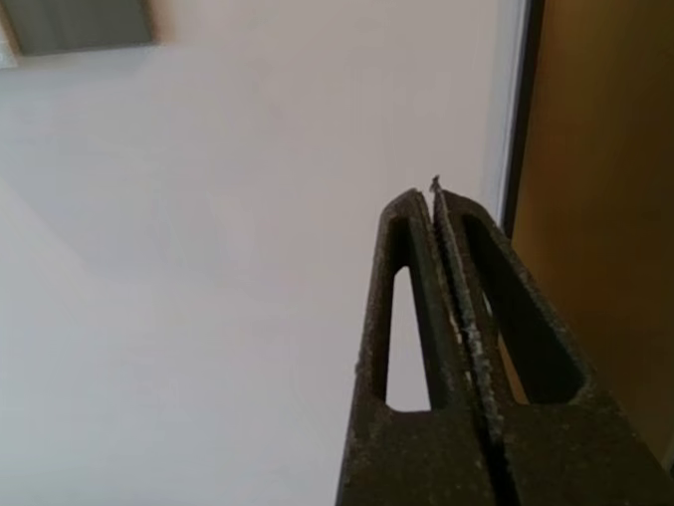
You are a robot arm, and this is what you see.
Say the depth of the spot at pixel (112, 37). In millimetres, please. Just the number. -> 382
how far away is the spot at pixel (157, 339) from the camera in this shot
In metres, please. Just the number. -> 0.540
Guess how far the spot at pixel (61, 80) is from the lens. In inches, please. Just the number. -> 16.0
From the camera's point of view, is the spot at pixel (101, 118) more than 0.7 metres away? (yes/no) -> no
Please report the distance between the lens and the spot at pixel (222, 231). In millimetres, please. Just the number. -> 479
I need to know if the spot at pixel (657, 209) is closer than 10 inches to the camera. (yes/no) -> no
